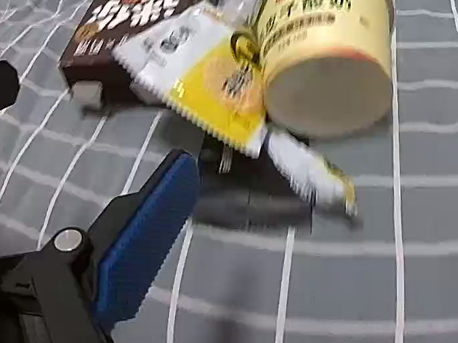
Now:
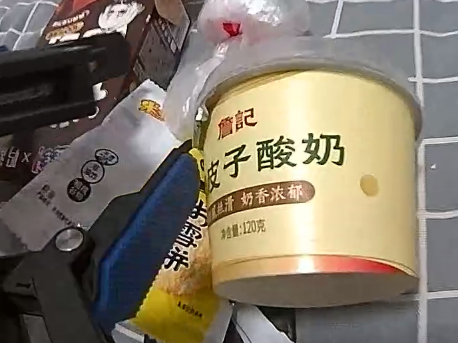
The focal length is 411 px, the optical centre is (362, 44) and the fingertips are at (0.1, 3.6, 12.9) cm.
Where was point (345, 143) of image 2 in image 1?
out of view
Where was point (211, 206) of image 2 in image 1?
[269, 40]
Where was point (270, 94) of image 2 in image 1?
out of view
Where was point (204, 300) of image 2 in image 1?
[252, 114]
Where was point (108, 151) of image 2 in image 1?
[188, 28]
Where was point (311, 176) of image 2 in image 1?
[333, 11]
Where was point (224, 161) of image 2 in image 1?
[279, 13]
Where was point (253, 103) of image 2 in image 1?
out of view
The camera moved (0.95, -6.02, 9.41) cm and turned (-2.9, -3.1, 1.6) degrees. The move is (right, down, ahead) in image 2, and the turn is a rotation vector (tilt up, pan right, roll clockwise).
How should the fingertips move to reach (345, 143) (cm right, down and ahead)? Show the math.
In image 1: out of view, so can't triangulate
Estimated depth ~ 11.1 cm
Right of the camera = (x - centre x) * depth / focal length = (345 - 362) * 11.1 / 411 = -0.5 cm
Down from the camera = (y - centre y) * depth / focal length = (143 - 44) * 11.1 / 411 = 2.7 cm
Offset = (right, down, depth) - fingertips = (-0.5, 2.7, 11.1) - (0.1, 3.6, 12.9) = (-0.6, -0.9, -1.8) cm
Is that point where the fingertips would close? maybe
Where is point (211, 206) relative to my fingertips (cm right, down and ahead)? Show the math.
In image 1: (269, 40)
Lens distortion: too large to triangulate
Estimated depth ~ 11.1 cm
Right of the camera ~ -4.5 cm
Down from the camera ~ 4.9 cm
Offset = (right, down, depth) - fingertips = (-4.5, 4.9, 11.1) - (0.1, 3.6, 12.9) = (-4.6, 1.3, -1.8) cm
Is that point where the fingertips would close? maybe
